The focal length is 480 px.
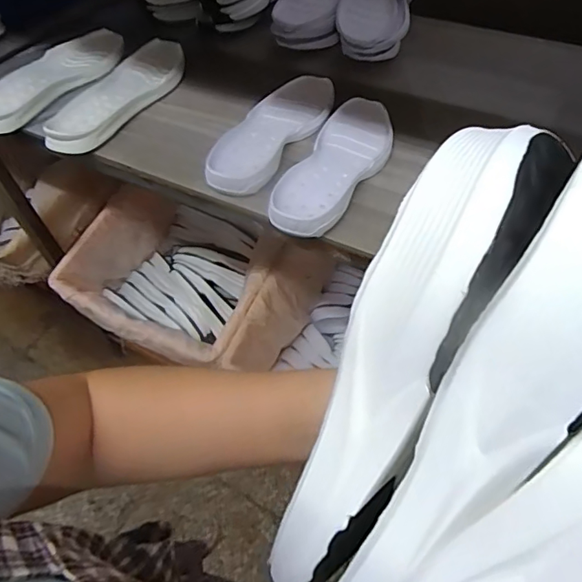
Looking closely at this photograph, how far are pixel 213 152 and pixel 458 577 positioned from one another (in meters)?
0.584

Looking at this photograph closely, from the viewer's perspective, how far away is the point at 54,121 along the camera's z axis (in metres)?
0.714

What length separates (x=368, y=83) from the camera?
0.808 meters

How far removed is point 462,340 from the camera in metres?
0.174

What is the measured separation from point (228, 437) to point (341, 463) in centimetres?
15.5

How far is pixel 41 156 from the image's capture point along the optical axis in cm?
129.3

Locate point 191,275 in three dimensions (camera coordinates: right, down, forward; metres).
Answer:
(-0.267, -0.063, 1.322)

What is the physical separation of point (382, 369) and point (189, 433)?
0.207 meters

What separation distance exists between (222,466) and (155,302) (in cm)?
100.5

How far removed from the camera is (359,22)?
30.89 inches

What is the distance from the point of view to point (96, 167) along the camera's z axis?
28.73 inches

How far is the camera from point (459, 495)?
19.6 cm

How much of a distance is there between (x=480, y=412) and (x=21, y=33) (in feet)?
3.797

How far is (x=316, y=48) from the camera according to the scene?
2.765 feet

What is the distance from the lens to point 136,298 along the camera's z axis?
133.8cm

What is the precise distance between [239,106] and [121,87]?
207mm

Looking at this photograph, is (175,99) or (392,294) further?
(175,99)

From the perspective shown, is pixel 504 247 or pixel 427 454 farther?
pixel 427 454

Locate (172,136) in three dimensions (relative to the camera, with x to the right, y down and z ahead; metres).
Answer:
(-0.189, -0.254, 0.743)

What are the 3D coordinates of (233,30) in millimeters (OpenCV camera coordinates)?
(-117, -524, 883)

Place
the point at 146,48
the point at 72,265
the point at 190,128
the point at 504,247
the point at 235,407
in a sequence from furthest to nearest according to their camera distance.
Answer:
the point at 72,265 > the point at 146,48 > the point at 190,128 > the point at 235,407 > the point at 504,247

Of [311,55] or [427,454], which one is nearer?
[427,454]

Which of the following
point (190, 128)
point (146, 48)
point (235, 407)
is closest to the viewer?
point (235, 407)
